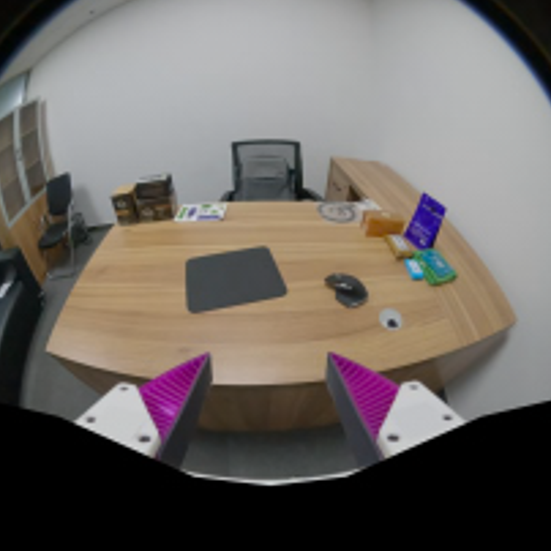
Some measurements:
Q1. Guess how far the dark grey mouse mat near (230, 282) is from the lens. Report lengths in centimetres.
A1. 63.0 centimeters

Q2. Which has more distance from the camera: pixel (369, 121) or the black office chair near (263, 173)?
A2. Pixel (369, 121)

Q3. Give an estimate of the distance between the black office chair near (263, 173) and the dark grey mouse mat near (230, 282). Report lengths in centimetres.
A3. 86.9 centimeters

